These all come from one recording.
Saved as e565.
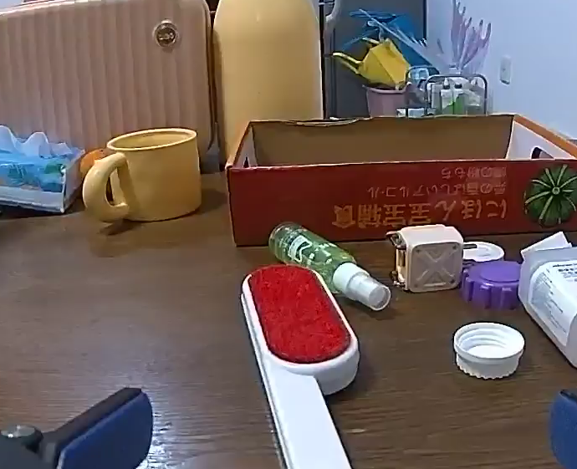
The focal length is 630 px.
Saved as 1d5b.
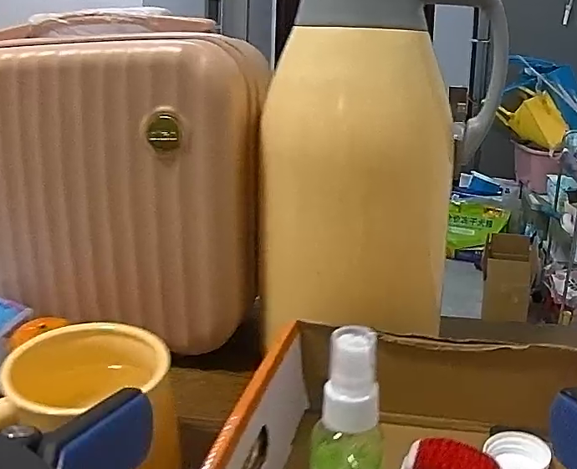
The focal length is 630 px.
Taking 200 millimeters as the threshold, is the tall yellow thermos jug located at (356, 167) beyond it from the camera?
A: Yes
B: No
A
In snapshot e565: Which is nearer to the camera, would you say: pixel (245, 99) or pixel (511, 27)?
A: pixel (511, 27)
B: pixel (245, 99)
B
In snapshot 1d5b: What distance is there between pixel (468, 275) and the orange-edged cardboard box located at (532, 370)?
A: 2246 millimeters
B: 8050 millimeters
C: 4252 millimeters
A
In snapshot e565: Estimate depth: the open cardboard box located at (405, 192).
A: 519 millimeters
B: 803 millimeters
A
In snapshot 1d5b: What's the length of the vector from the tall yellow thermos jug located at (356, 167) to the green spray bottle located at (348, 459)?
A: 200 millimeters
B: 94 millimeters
A
